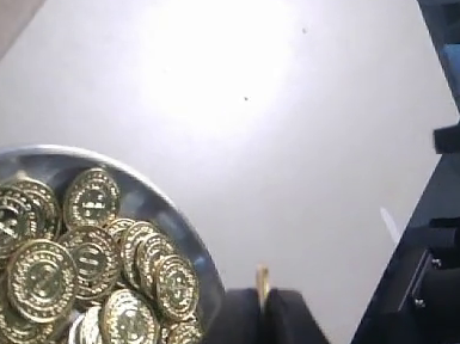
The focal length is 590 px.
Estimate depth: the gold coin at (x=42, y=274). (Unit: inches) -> 9.8 inches
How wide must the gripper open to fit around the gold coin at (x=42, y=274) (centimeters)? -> 3.0 centimeters
